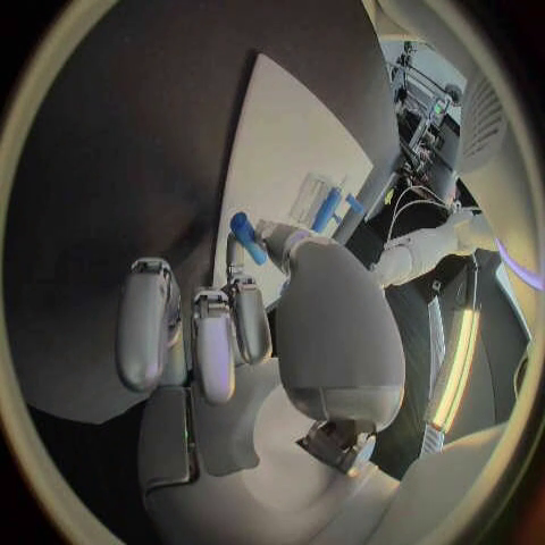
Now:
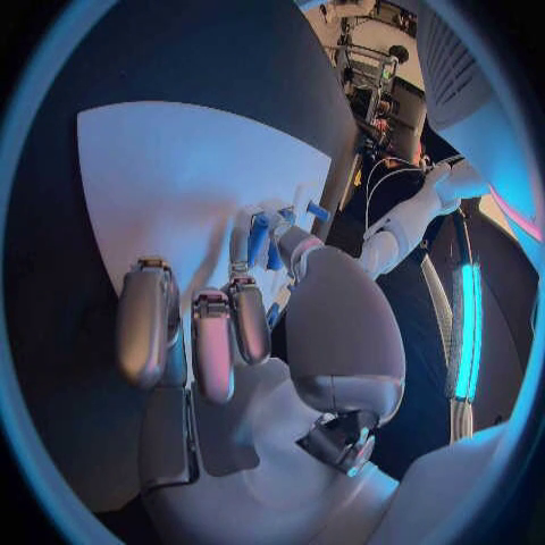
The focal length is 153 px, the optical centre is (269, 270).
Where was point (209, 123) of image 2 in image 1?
[316, 104]
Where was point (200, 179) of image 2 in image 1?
[301, 135]
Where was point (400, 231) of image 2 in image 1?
[417, 252]
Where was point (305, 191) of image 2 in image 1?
[349, 181]
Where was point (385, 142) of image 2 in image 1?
[422, 171]
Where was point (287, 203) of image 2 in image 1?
[336, 184]
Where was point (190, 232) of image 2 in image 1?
[284, 165]
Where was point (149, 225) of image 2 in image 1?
[268, 144]
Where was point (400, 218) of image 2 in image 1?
[419, 242]
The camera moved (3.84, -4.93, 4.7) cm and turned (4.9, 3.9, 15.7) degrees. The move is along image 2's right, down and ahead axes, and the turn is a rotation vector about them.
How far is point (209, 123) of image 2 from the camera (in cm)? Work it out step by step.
Match in image 1: (316, 104)
Lens distortion: too large to triangulate
Depth ≈ 7.2 cm
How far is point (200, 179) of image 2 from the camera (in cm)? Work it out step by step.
Match in image 1: (301, 135)
Lens distortion: too large to triangulate
Depth ≈ 8.6 cm
